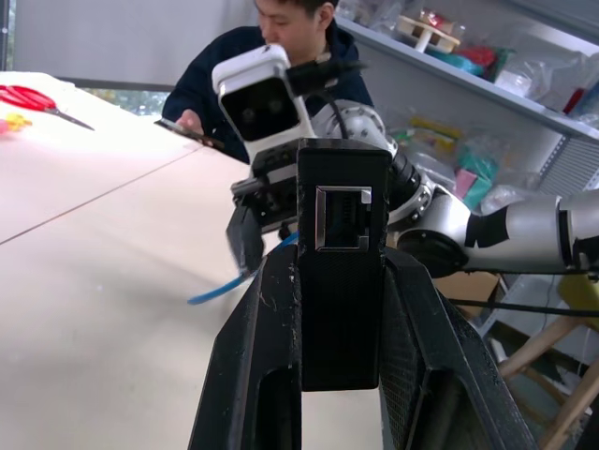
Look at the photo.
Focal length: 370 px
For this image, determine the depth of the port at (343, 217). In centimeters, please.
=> About 8.4 centimeters.
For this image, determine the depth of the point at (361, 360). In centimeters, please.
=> About 8.6 centimeters.
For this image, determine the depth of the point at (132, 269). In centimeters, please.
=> About 37.3 centimeters.
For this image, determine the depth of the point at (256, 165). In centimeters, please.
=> About 24.0 centimeters.
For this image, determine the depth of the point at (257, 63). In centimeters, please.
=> About 21.1 centimeters.
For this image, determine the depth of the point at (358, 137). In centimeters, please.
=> About 36.6 centimeters.
